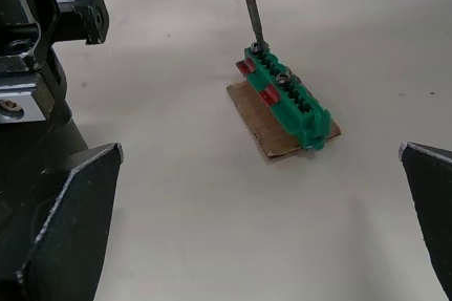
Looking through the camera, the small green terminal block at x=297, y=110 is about 13 centimetres away.
